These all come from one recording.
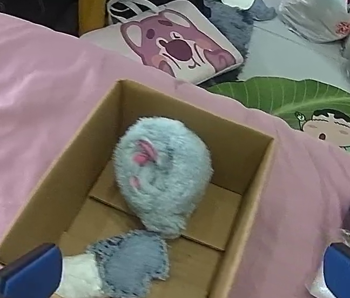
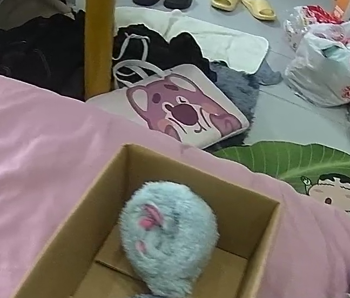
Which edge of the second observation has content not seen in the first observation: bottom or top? Top.
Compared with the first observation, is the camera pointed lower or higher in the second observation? Higher.
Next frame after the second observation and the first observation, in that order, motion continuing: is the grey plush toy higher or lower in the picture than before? Higher.
